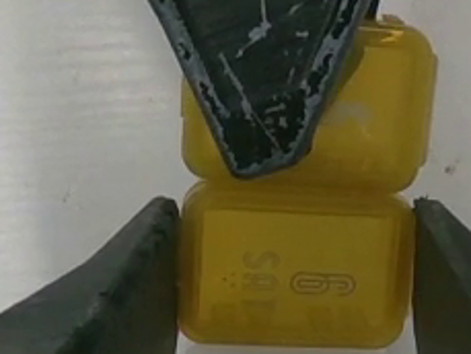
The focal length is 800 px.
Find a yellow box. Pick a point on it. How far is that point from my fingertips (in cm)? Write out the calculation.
Where the fingertips would meet: pixel (299, 218), depth ≈ 14.9 cm
Yellow box: pixel (284, 266), depth ≈ 13.7 cm
Forward = object depth - fingertip depth = 13.7 - 14.9 = -1.2 cm
Right of the fingertips ≈ -0.2 cm
Down from the fingertips ≈ 0.7 cm
Total distance = √(forward² + right² + down²) = √((-1.2)² + (-0.2)² + 0.7²) = 1.4 cm
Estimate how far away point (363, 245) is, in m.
0.138
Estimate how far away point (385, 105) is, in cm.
13.5
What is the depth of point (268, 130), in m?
0.123
